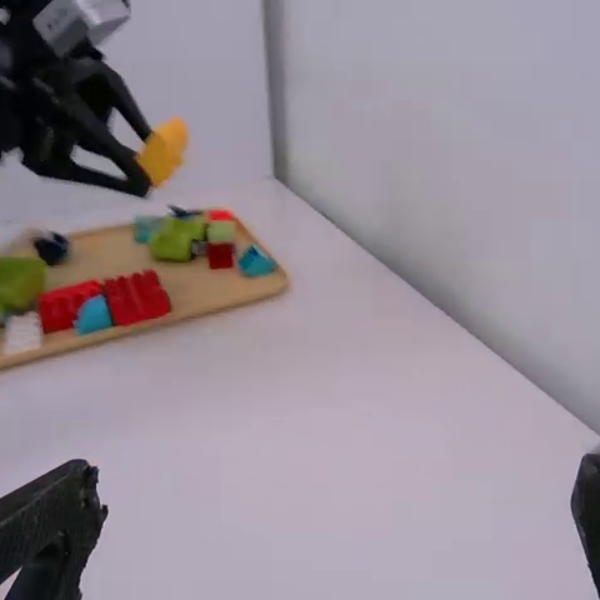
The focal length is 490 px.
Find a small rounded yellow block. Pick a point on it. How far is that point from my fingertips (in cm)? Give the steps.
Where the fingertips would meet: at (336, 485), depth ≈ 9.5 cm
Small rounded yellow block: at (160, 156), depth ≈ 35.1 cm
Ahead = object depth - fingertip depth = 35.1 - 9.5 = 25.6 cm
Right of the fingertips ≈ -12.4 cm
Down from the fingertips ≈ -14.2 cm
Straight-line distance = sqrt(ahead^2 + right^2 + down^2) = sqrt(25.6^2 + (-12.4)^2 + (-14.2)^2) = 31.8 cm
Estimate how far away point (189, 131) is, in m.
0.809
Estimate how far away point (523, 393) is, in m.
0.455
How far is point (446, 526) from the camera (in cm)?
34.1
